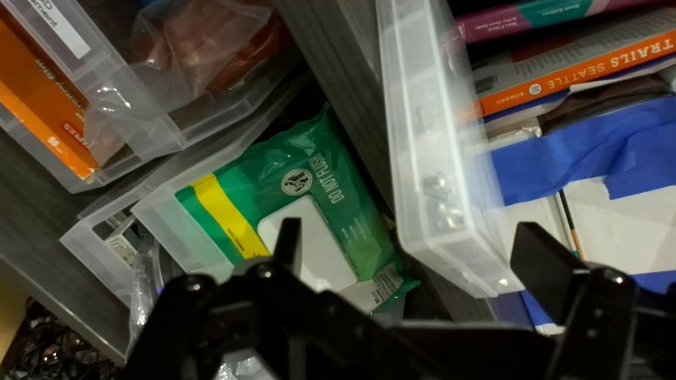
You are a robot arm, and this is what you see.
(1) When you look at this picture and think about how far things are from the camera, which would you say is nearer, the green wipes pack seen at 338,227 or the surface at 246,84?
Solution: The surface at 246,84
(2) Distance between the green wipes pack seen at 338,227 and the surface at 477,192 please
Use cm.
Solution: Roughly 24.5 centimeters
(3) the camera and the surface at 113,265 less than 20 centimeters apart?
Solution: No
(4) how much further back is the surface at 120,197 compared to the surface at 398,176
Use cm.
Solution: Roughly 20.7 centimeters
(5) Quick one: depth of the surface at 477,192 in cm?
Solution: Roughly 15.0 centimeters
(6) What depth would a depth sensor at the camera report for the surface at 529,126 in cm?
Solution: Roughly 26.6 centimeters
